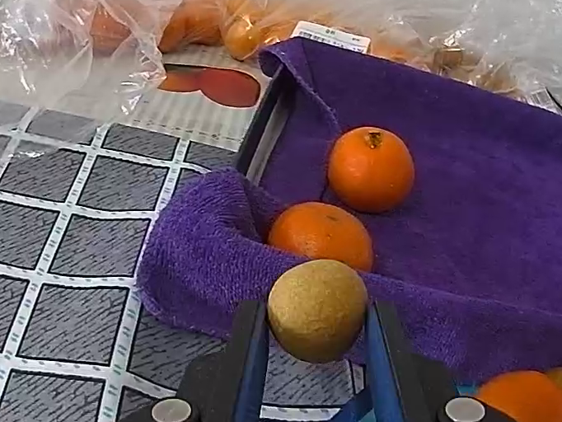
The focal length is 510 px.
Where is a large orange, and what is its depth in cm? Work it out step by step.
Position in the image: (311, 229)
Edges: (275, 221), (371, 244)
Span in pixels = √((371 − 275)² + (244 − 221)²) = 99 px
Actual span ≈ 3.7 cm
Depth = focal length × actual span / span in pixels = 510 × 3.7 / 99 = 19.1 cm
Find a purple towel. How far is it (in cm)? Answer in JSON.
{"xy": [508, 262], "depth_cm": 24.1}
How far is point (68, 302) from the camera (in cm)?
16.6
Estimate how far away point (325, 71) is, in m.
0.32
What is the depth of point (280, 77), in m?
0.28
